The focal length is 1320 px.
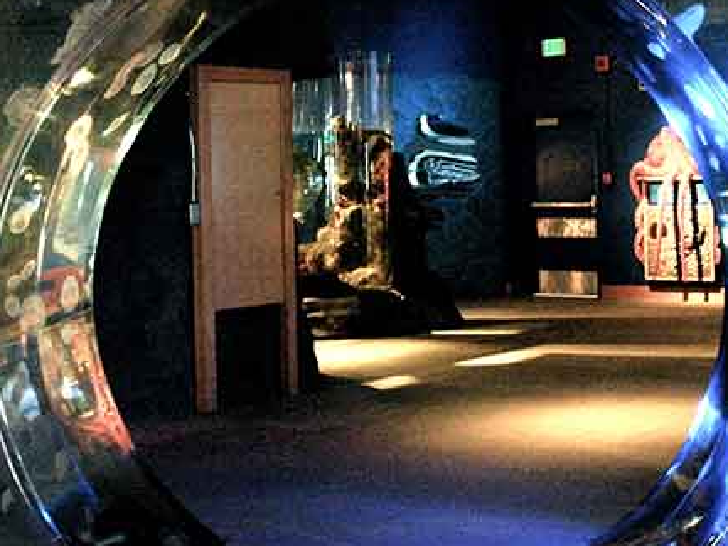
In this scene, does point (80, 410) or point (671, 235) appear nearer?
point (80, 410)

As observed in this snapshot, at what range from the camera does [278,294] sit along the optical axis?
8.44m

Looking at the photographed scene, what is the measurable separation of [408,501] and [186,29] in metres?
2.06

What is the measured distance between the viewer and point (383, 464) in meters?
6.11

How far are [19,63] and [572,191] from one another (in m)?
12.3

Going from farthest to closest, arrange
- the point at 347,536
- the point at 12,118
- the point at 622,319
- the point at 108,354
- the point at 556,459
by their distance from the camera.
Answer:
the point at 622,319, the point at 108,354, the point at 556,459, the point at 347,536, the point at 12,118

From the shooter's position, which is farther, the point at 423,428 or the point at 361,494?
the point at 423,428

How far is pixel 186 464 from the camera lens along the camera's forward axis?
6243 millimetres

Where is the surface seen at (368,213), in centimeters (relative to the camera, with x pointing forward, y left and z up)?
(1308, -4, 60)

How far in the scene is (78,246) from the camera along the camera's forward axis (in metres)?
4.69

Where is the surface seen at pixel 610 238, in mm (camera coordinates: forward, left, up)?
(15269, -2873, 406)

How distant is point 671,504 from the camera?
442 centimetres

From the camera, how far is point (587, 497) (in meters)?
5.31

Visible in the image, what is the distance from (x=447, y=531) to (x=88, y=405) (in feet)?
4.49

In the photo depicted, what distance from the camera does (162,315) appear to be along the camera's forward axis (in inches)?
309

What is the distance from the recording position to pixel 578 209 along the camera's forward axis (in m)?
15.6

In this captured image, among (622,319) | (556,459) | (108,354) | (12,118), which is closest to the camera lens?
(12,118)

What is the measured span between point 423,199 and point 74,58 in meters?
11.7

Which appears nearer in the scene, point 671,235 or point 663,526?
point 663,526

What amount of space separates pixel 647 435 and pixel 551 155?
31.2 ft

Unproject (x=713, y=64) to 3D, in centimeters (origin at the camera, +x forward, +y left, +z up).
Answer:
(347, -93, 56)

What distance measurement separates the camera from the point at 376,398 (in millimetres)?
8181

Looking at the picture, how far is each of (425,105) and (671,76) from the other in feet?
38.4
